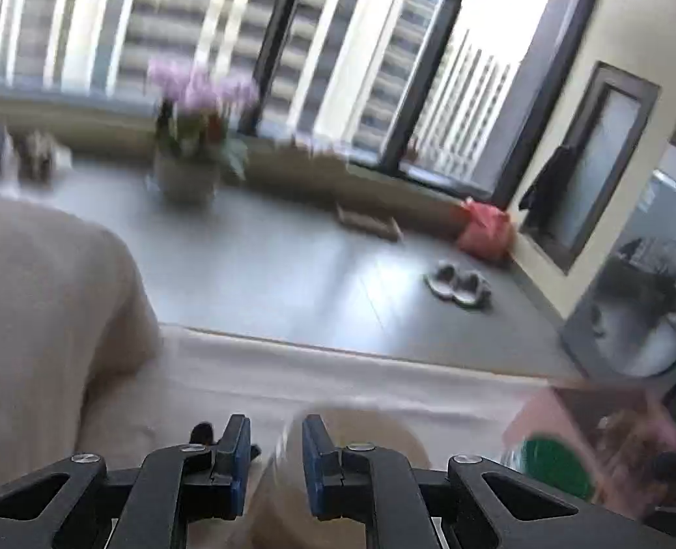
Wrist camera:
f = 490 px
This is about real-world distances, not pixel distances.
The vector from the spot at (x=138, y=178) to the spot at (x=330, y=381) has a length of 1.73m.
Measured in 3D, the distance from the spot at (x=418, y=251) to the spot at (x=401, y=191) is 0.34m.
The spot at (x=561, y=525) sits 0.07m from the camera.
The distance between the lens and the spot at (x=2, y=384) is 0.14m.
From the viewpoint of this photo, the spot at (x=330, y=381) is 0.39m away.
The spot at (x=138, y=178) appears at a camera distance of 1.84m.
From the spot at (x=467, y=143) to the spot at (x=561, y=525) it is 2.59m.
